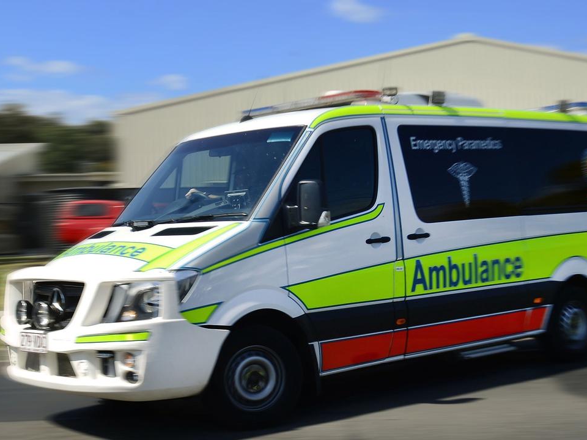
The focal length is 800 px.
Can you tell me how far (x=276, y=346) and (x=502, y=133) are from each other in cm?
329

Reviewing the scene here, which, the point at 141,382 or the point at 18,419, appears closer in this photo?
the point at 141,382

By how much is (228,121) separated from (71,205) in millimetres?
6357

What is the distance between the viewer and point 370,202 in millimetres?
6252

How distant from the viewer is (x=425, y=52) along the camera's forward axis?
26.7m

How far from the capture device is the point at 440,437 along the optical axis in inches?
211

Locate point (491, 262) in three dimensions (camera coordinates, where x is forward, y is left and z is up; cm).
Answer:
(706, -175, -38)

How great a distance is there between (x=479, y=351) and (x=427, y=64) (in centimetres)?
2076

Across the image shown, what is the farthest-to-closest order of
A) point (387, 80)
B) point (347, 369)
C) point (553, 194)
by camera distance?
point (387, 80), point (553, 194), point (347, 369)

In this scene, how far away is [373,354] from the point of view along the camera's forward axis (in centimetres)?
622

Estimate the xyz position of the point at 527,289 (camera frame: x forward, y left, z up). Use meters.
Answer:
(7.41, -2.17, -0.64)

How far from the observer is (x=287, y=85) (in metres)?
27.0

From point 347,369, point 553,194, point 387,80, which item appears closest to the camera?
point 347,369

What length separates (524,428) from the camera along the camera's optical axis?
220 inches

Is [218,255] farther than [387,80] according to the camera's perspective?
No

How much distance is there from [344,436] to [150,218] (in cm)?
223

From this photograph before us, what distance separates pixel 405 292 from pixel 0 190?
24.9 meters

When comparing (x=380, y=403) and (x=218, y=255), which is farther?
(x=380, y=403)

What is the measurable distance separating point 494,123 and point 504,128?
0.13 meters

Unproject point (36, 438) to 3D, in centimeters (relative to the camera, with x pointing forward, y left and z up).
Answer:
(556, 181, -153)

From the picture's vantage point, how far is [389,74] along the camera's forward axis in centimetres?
2616

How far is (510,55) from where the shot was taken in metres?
26.5

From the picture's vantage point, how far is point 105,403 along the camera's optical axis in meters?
6.57
